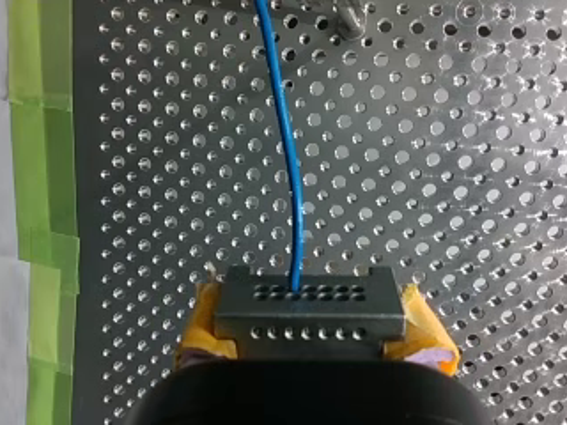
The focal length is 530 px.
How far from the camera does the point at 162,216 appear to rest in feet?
1.283

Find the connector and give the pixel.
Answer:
(309, 307)

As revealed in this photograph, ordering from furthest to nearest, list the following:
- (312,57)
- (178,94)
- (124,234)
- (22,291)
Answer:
1. (22,291)
2. (124,234)
3. (178,94)
4. (312,57)

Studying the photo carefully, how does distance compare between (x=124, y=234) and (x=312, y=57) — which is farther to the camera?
(x=124, y=234)

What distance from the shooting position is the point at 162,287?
401 mm

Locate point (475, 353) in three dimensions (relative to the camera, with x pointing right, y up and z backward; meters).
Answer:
(0.132, -0.097, -0.361)

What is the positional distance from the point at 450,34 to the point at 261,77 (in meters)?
0.123

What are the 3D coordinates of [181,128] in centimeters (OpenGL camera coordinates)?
(-7.1, 5.9, -37.6)

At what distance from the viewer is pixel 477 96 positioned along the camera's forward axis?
0.333 meters

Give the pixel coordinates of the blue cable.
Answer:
(289, 149)

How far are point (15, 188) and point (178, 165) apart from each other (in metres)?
0.132

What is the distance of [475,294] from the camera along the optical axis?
354 mm

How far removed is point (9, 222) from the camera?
0.418m

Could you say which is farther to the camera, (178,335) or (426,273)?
(178,335)

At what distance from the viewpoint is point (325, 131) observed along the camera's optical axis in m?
0.356

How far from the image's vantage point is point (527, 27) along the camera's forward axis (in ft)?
1.050

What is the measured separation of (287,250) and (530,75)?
192 millimetres

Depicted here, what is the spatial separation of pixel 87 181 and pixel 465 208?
0.268 m

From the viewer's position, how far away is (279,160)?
1.195ft
